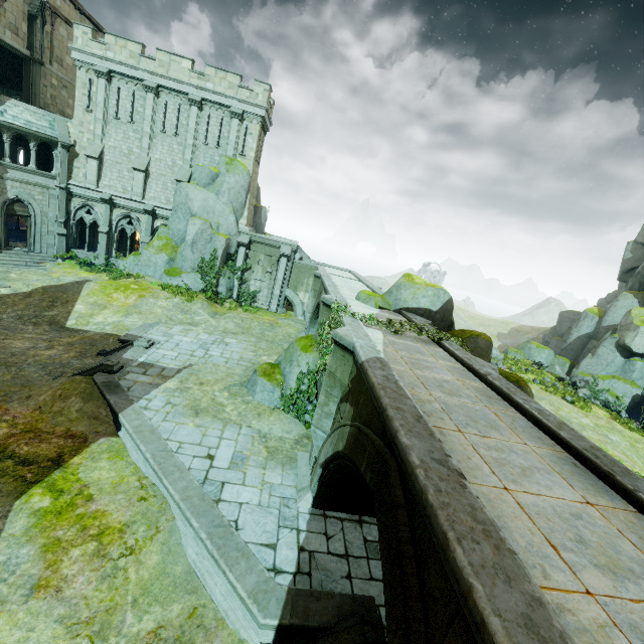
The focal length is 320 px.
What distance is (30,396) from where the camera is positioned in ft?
39.2

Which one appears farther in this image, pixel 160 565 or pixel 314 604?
pixel 160 565

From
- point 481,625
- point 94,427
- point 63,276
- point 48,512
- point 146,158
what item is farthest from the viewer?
point 146,158

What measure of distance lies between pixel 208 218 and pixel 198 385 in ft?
51.0

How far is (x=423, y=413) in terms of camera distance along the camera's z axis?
5.90 meters

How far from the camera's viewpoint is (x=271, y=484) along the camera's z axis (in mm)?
9711

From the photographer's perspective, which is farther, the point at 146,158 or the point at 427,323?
the point at 146,158

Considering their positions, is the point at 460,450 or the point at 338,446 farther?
the point at 338,446

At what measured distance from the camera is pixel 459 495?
360 centimetres

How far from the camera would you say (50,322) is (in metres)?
17.9

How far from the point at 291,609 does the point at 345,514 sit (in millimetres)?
3031

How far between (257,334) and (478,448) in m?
18.4

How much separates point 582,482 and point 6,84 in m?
57.2

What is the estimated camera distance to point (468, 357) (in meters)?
9.79

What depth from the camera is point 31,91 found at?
24.6 meters

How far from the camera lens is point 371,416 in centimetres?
620

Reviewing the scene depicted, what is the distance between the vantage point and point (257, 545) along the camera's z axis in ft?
25.5

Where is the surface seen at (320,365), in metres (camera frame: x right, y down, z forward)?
(-0.06, 1.69, 12.41)

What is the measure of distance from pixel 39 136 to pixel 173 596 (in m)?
30.1

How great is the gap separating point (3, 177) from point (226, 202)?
49.2 feet

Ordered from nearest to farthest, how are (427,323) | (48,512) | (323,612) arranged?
1. (323,612)
2. (48,512)
3. (427,323)

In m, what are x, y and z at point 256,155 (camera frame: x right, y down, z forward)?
(-5.38, -13.60, 26.30)

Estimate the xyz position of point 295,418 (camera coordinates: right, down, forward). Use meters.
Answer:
(-1.08, 3.91, 13.09)
